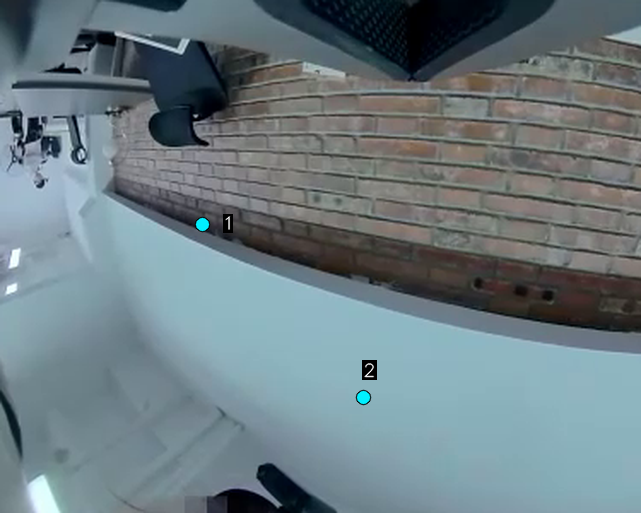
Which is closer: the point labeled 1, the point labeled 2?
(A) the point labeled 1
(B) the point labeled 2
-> B
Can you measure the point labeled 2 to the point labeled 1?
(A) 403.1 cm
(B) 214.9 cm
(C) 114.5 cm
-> C
